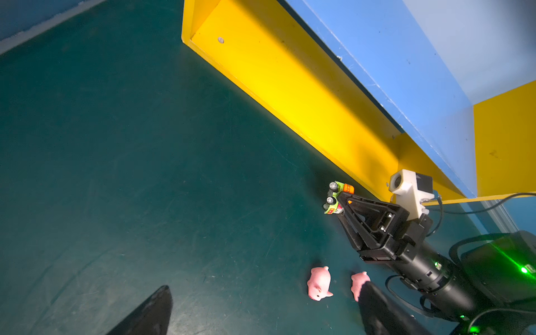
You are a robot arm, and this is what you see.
The approach depth from the fingertips to the pig at (321, 277) is about 0.130m.
Compared with the fingertips, the pig at (321, 277) sits off to the side by 0.086m right.
